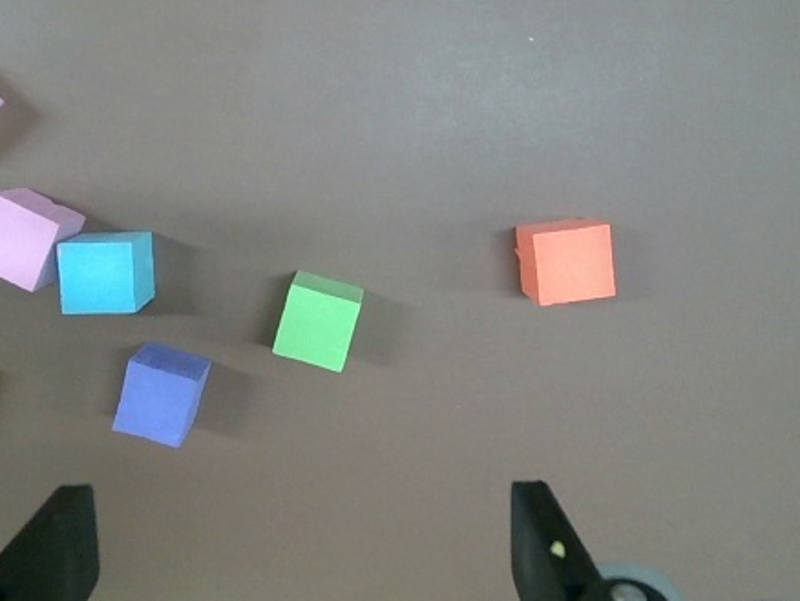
Question: What forward distance along the gripper's pointing direction separates the fingertips from the green cube at (x=316, y=322)?
A. 20.7 cm
B. 40.0 cm
Answer: B. 40.0 cm

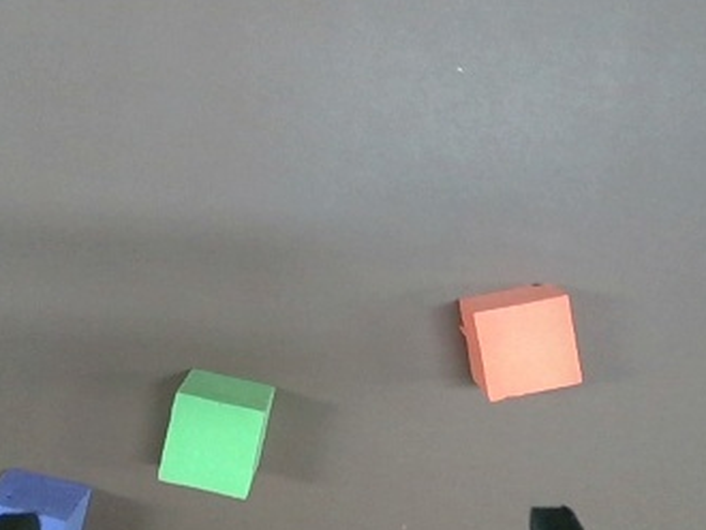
Question: What forward distance along the gripper's pointing direction separates the fingertips from the purple cube at (x=60, y=503)?
A. 70.9 cm
B. 19.7 cm
C. 37.3 cm
D. 134.7 cm
Answer: C. 37.3 cm

